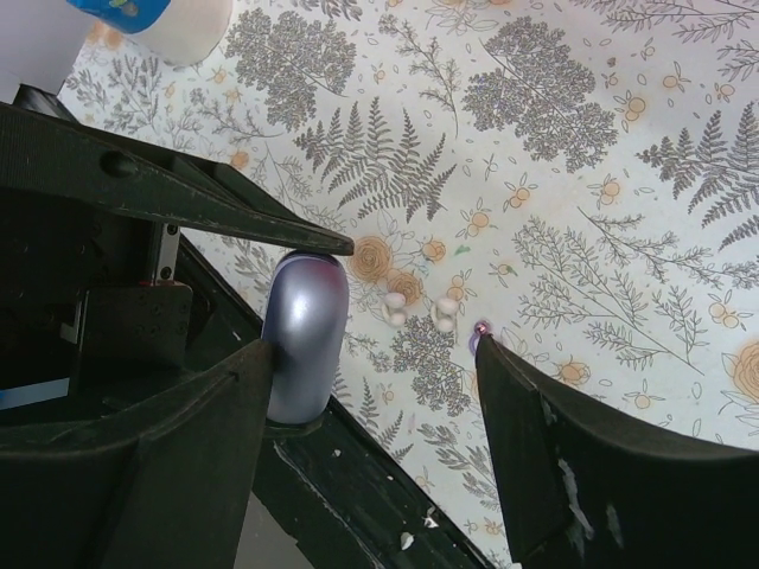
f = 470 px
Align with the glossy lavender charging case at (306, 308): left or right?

left

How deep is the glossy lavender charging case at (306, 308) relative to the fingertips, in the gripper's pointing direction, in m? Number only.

0.016

